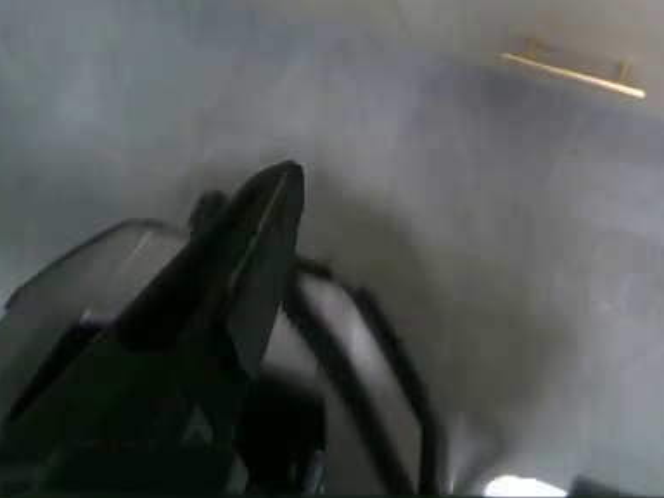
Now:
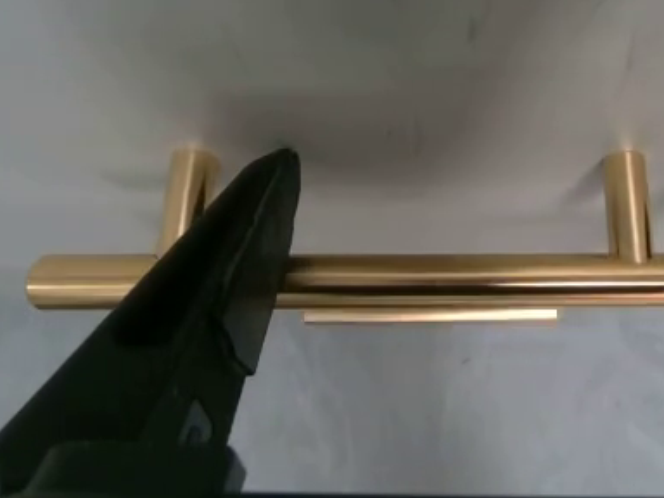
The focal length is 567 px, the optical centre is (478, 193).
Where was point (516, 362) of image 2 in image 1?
[607, 167]
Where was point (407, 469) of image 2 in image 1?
[521, 206]
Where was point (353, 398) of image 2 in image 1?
[501, 157]
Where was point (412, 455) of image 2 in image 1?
[526, 200]
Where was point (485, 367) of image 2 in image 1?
[586, 164]
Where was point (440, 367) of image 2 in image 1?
[558, 155]
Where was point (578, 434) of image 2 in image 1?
[632, 222]
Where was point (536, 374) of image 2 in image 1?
[618, 178]
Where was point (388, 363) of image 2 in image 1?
[527, 143]
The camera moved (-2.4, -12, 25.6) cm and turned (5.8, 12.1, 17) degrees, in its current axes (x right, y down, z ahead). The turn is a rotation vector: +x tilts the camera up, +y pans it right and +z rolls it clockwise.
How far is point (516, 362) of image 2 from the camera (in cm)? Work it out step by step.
Match in image 1: (607, 167)
Lens distortion: small
Corrected for the turn = (607, 167) rotated by (-5.8, -12.1, -17) degrees = (482, 206)
Shift in y = 206 − 362 = -156 px
Pixels from centre = 206 − 193 = 13 px
Depth = (focal length × move down − pixels from centre × move ahead) / shift = (567 × (-12) − 13 × 25.6) / (-156) = (-6804 − 332.8) / (-156) = -7136.8 / (-156) = 45.7 cm
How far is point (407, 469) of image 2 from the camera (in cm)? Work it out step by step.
Match in image 1: (521, 206)
Lens distortion: small
Corrected for the turn = (521, 206) rotated by (-5.8, -12.1, -17) degrees = (413, 268)
Shift in y = 268 − 469 = -201 px
Pixels from centre = 268 − 193 = 75 px
Depth = (focal length × move down − pixels from centre × move ahead) / shift = (567 × (-12) − 75 × 25.6) / (-201) = (-6804 − 1920) / (-201) = -8724 / (-201) = 43.4 cm
